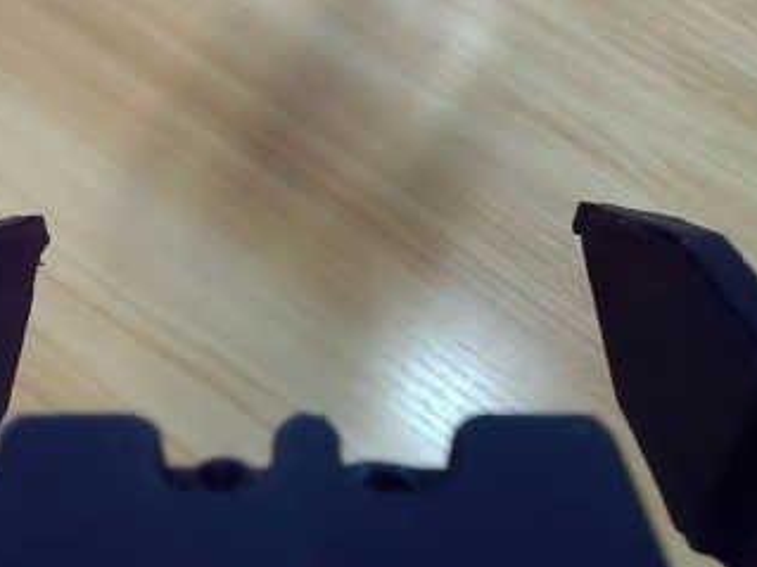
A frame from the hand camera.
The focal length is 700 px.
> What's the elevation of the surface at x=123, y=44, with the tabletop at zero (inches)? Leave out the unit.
0.0
